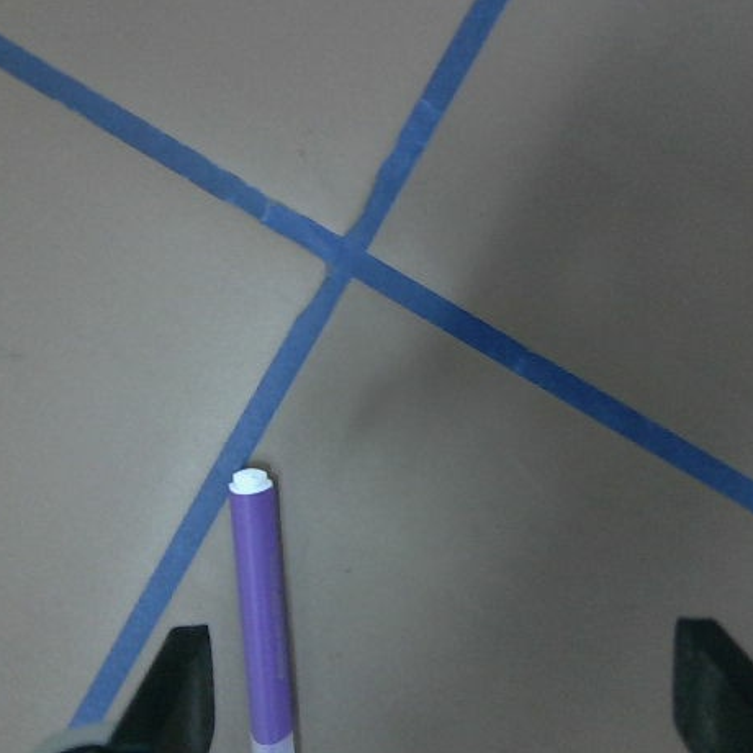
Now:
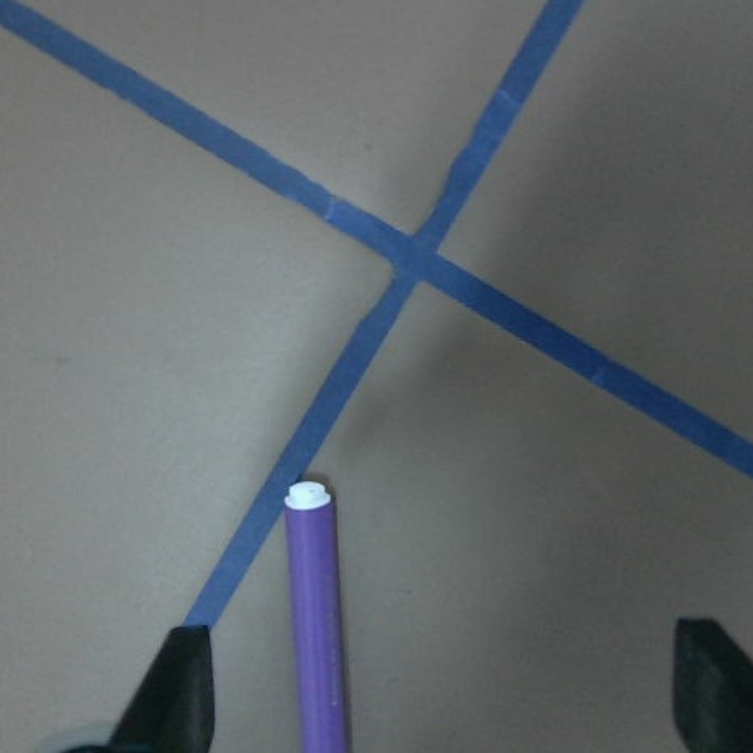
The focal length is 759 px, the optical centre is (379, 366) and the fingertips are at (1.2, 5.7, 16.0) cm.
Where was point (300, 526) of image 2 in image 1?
[244, 510]
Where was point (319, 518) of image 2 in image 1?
[262, 502]
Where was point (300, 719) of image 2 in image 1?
[248, 692]
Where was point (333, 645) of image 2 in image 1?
[277, 621]
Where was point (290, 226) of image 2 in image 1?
[229, 228]
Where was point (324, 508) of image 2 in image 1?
[267, 493]
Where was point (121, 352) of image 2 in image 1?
[72, 348]
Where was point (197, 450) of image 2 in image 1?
[146, 440]
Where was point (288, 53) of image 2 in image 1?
[223, 64]
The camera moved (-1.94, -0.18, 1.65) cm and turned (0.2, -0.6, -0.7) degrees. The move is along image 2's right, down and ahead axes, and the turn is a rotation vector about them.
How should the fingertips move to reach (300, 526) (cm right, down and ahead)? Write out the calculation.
Same point in image 1: (244, 510)
Lens distortion: small
Corrected for the turn = (244, 510) rotated by (-0.2, 0.6, 0.7) degrees = (250, 511)
Parallax in x = 250 - 300 = -50 px
Pixels from centre = 250 - 379 = -129 px
Depth = (focal length × move right - pixels from centre × move ahead) / parallax = (759 × (-1.94) - (-129) × 1.65) / (-50) = (-1472.46 - (-212.85)) / (-50) = -1259.61 / (-50) = 25.2 cm
Right of the camera = (x - centre x) × depth / focal length = (300 - 379) × 25.2 / 759 = -2.6 cm
Down from the camera = (y - centre y) × depth / focal length = (526 - 366) × 25.2 / 759 = 5.3 cm
From the fingertips = (right, down, depth) - fingertips = (-2.6, 5.3, 25.2) - (1.2, 5.7, 16.0) = (-3.8, -0.4, 9.2) cm
Would closing now pinch that exact spot? no
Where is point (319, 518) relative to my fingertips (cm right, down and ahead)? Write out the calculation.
Same point in image 1: (262, 502)
Lens distortion: small
Corrected for the turn = (262, 502) rotated by (-0.2, 0.6, 0.7) degrees = (268, 503)
Parallax in x = 268 - 319 = -51 px
Pixels from centre = 268 - 379 = -111 px
Depth = (focal length × move right - pixels from centre × move ahead) / parallax = (759 × (-1.94) - (-111) × 1.65) / (-51) = (-1472.46 - (-183.15)) / (-51) = -1289.31 / (-51) = 25.3 cm
Right of the camera = (x - centre x) × depth / focal length = (319 - 379) × 25.3 / 759 = -2.0 cm
Down from the camera = (y - centre y) × depth / focal length = (518 - 366) × 25.3 / 759 = 5.1 cm
From the fingertips = (right, down, depth) - fingertips = (-2.0, 5.1, 25.3) - (1.2, 5.7, 16.0) = (-3.2, -0.6, 9.3) cm
Would closing now pinch that exact spot? no
